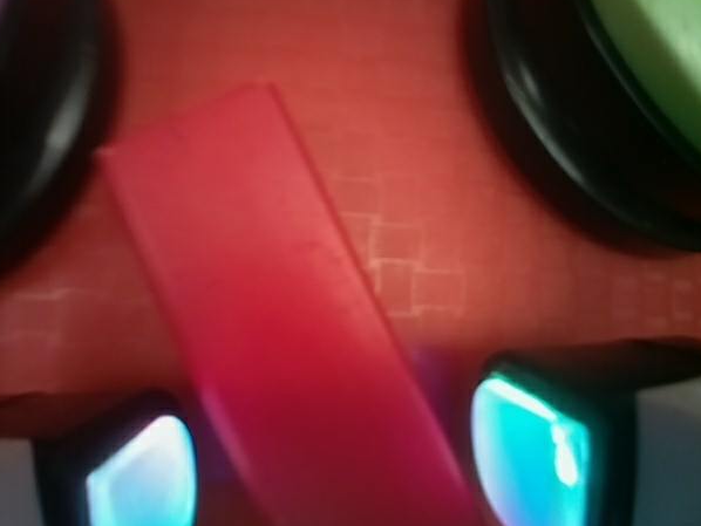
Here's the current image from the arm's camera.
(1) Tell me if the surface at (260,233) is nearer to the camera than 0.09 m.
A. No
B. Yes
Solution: B
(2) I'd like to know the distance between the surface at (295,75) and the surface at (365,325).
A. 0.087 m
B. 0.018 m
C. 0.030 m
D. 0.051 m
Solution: D
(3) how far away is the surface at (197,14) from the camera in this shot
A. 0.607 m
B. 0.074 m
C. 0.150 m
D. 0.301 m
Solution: B
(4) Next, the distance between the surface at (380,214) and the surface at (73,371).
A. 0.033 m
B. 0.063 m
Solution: B
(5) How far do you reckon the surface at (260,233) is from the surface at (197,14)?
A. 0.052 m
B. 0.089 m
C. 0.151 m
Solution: A
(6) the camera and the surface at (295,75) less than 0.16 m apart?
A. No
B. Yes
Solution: B
